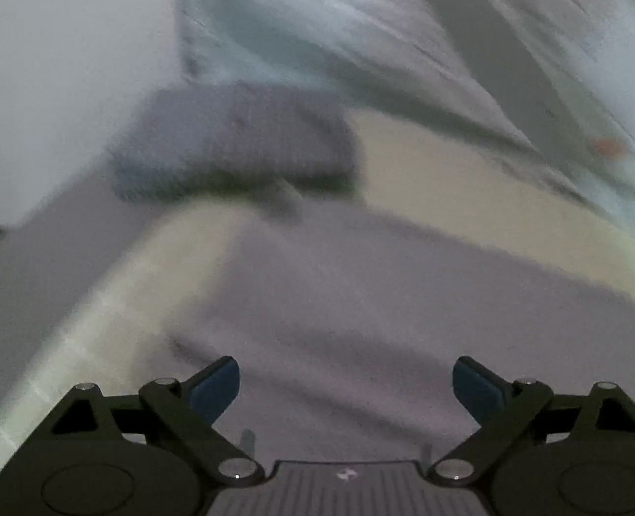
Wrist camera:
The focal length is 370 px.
Would you say pixel 190,142 is behind pixel 303,367, depth-wise, from the camera's view? Write 1 for yes and 0 for no.
1

Distance of pixel 331,78 from camera < 40 centimetres? Write 1 for yes and 0 for no.
0

Tell me how far into the scene pixel 81,184 sits, measured from the camera. Report lengths in centimeters.
39.3 centimetres

